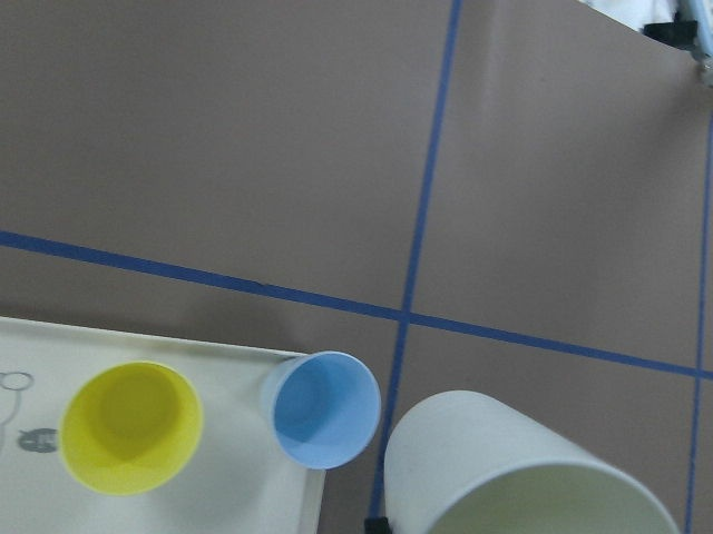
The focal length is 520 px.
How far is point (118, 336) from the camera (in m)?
0.367
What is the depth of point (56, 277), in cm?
35.3
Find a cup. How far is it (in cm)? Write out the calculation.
Position in the image: (132, 423)
Endpoints: (85, 383), (175, 473)
Apparent size = sqrt((175 - 85)^2 + (473 - 383)^2) = 127 px
Real size ≈ 8.4 cm
Distance = focal length * real size / apparent size = 520 * 8.4 / 127 = 34.4 cm
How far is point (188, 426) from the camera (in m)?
0.352
